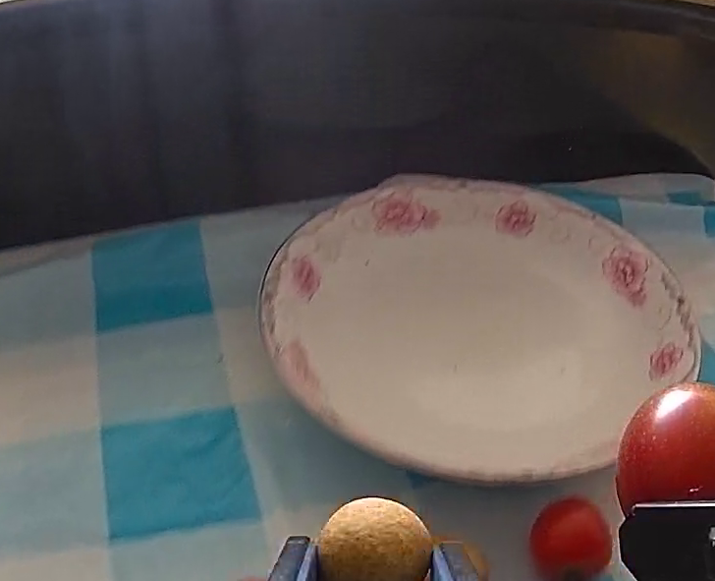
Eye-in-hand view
Q1. Distance of the surface at column 509, row 283 from camera < 260 mm? Answer yes or no.
A1. No.

Q2. From where this photo was taken, how far away is the surface at column 260, row 418? Use mm. Just the number.
A2. 286

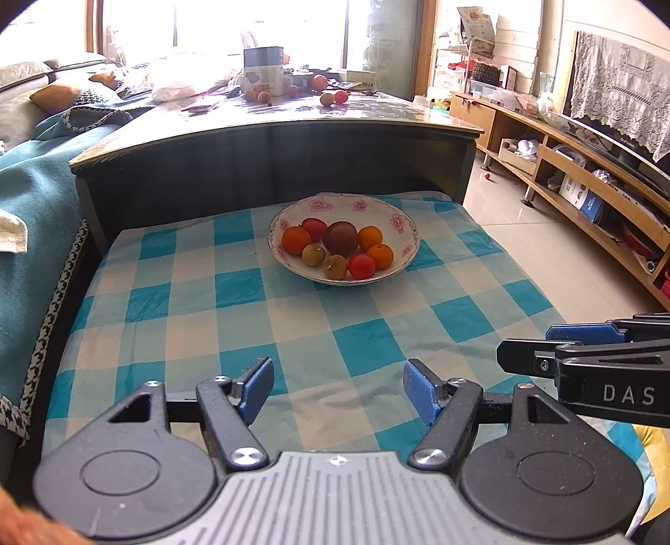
Q3. Distance of the surface at column 92, row 403 from camera < 520 mm? Answer yes or no.
A3. Yes.

Q4. From where this photo was taken, how far away is the surface at column 396, row 435? Use mm. Just the number.
A4. 228

